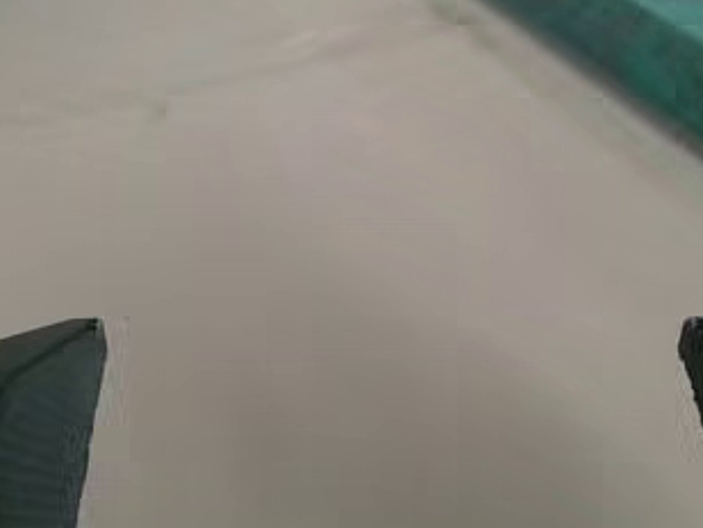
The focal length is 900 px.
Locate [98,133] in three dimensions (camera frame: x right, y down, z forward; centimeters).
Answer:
(-8.0, -4.2, 28.4)

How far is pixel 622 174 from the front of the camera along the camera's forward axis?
0.31 m

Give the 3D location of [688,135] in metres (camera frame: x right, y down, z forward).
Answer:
(0.126, -0.048, 0.344)

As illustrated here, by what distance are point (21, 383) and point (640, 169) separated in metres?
0.28

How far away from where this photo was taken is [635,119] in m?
0.35

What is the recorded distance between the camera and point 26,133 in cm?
27.8

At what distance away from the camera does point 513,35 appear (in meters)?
0.40

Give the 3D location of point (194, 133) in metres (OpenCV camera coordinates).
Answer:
(-0.051, -0.042, 0.291)

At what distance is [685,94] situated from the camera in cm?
34.9

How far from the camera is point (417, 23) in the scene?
1.277 feet

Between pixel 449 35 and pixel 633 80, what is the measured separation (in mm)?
77

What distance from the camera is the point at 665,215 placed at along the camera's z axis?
295 millimetres

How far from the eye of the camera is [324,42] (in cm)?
36.1

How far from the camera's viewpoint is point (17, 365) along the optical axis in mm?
79
